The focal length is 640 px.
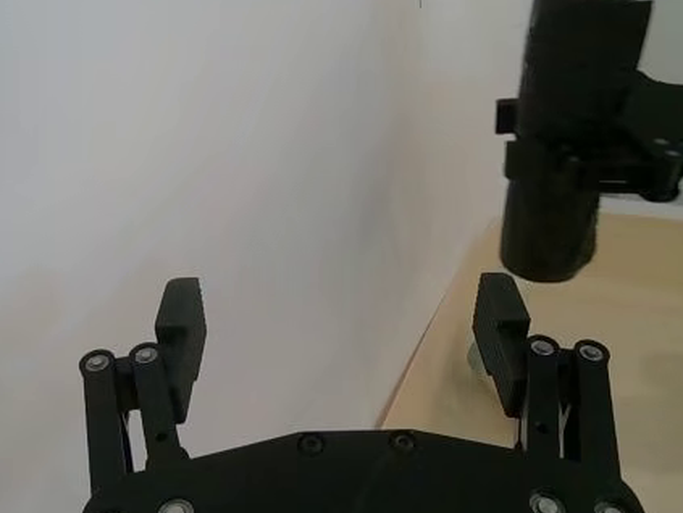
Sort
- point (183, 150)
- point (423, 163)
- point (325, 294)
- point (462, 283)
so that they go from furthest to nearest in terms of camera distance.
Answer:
1. point (462, 283)
2. point (423, 163)
3. point (325, 294)
4. point (183, 150)

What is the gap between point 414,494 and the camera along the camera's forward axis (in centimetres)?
10.6

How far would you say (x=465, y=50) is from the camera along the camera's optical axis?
477mm

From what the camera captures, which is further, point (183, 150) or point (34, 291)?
point (183, 150)

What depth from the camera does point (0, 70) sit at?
16.3 centimetres

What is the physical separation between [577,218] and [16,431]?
25.6 cm

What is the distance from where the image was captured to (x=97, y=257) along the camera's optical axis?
0.669 ft

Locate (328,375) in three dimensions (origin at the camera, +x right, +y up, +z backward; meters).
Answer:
(-0.007, -0.067, -0.362)

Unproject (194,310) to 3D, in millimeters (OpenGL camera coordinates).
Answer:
(-38, -14, -164)

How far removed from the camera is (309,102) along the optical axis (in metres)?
0.31

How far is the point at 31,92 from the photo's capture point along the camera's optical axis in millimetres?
172

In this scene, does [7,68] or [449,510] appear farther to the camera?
[7,68]

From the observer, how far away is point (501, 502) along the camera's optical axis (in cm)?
10.5

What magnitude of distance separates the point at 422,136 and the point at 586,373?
0.30 meters

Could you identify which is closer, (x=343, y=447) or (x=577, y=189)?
(x=343, y=447)

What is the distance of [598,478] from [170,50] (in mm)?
184

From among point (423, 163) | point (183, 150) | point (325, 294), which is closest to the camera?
point (183, 150)

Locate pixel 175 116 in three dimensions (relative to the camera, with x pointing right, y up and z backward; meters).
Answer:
(-0.060, 0.050, -0.226)

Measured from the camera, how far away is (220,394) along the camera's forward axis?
0.27 meters

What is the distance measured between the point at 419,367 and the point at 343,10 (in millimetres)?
258

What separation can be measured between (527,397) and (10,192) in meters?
0.14

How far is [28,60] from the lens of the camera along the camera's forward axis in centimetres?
17.0

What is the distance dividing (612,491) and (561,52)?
8.20 inches
